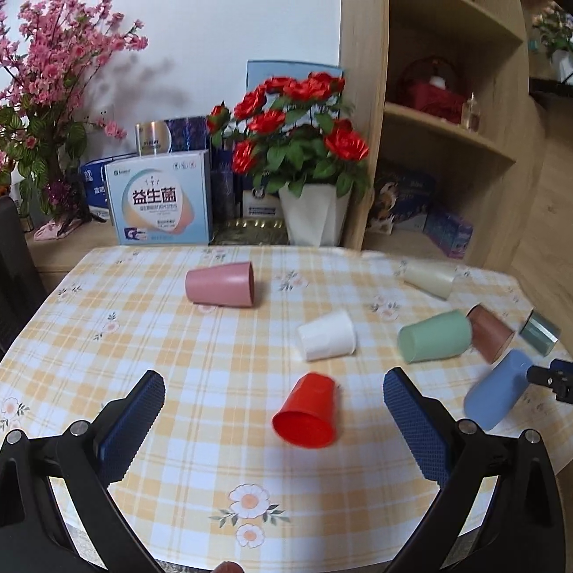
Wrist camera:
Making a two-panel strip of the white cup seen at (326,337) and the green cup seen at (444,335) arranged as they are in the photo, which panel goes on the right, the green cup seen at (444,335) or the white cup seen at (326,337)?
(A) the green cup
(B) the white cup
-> (A) the green cup
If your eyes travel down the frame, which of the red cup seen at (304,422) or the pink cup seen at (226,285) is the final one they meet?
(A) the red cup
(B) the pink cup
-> (A) the red cup
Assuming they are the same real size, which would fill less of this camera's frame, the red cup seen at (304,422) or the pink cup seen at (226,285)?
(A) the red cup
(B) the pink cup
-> (B) the pink cup
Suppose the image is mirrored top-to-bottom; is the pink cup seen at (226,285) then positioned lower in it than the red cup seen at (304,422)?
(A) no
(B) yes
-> (B) yes
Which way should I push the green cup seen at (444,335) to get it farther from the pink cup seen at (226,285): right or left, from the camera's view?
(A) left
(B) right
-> (B) right
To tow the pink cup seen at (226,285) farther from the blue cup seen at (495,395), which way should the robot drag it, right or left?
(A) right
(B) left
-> (B) left
